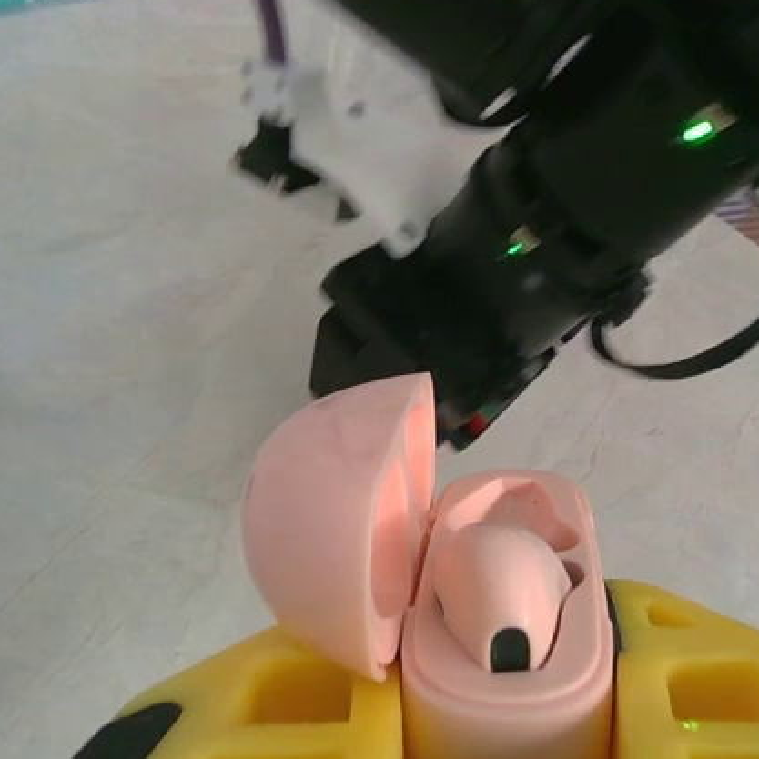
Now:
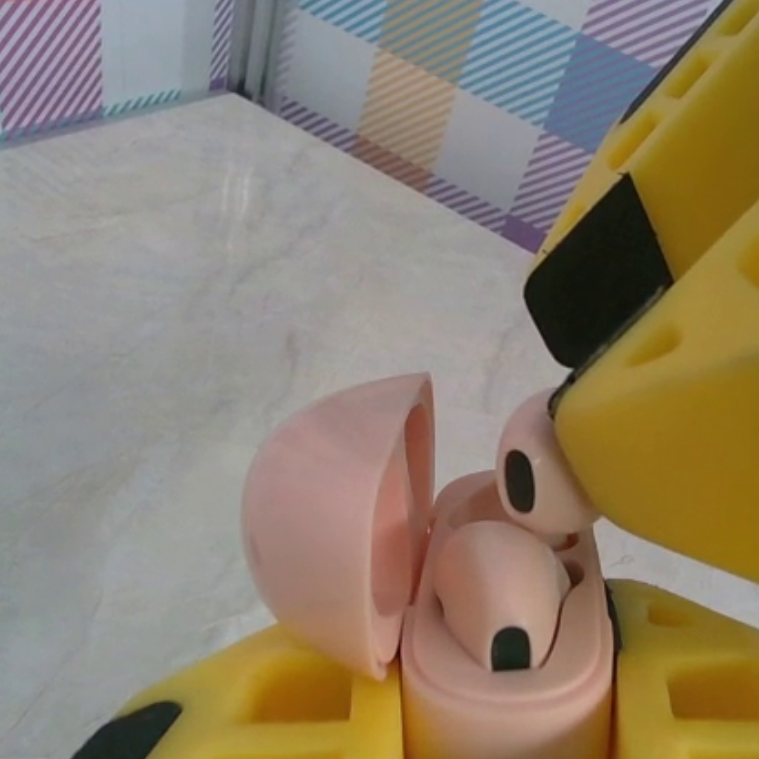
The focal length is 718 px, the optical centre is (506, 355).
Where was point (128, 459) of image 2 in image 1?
[230, 279]
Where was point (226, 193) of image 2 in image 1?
[332, 54]
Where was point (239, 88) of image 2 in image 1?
out of view
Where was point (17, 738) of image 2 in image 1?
[137, 475]
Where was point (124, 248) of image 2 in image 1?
[237, 95]
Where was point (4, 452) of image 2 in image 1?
[131, 258]
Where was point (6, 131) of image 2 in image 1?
out of view
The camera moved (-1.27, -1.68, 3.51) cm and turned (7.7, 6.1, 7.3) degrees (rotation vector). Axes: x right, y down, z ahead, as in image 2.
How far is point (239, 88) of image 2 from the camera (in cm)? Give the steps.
Match in image 1: out of view, so can't triangulate
Depth by eye ≈ 70.6 cm
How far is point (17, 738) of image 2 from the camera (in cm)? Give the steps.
Match in image 1: (137, 475)
Lens distortion: small
Without the rotation = (137, 475) rotated by (-7.7, -6.1, -7.3) degrees = (45, 645)
Shift in y = 645 - 738 = -93 px
Pixels from centre = 645 - 355 = 290 px
Depth = (focal length · move down - pixels from centre · move ahead) / shift = (718 · (-1.68) - 290 · 3.51) / (-93) = (-1206.24 - 1017.9) / (-93) = -2224.14 / (-93) = 23.9 cm
